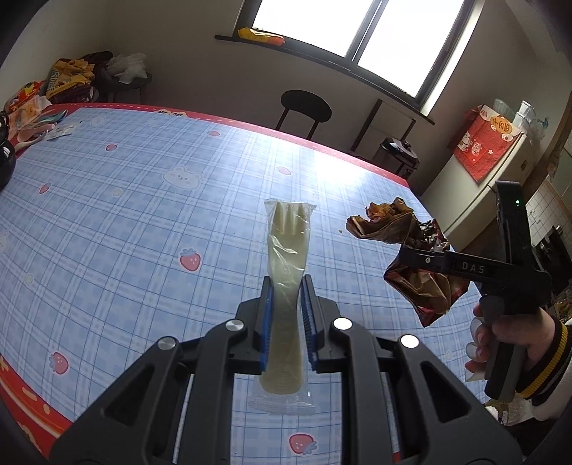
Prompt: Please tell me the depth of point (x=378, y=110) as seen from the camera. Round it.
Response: Point (x=378, y=110) sits about 122 centimeters away.

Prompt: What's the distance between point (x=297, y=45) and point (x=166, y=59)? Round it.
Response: I'd say 75 centimeters.

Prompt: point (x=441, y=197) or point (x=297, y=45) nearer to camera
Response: Point (x=297, y=45) is in front.

